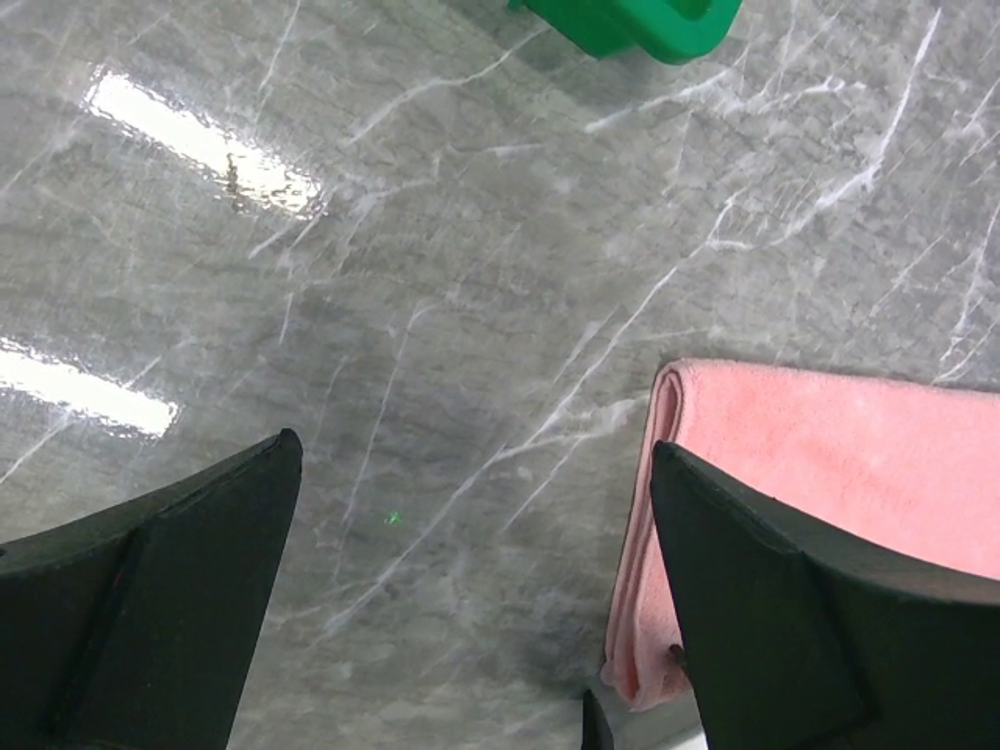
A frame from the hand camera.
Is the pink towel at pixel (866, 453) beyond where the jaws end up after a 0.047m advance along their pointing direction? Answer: Yes.
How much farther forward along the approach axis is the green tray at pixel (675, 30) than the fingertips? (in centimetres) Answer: About 14.0cm along the axis.
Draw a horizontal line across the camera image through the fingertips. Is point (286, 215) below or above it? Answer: In the camera image, point (286, 215) is above the fingertips.
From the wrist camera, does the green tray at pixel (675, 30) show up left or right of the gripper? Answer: It's right for the green tray at pixel (675, 30).
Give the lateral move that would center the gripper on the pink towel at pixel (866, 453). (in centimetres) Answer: My estimate is 21.3cm to the right.
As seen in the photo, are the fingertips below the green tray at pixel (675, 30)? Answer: Yes.
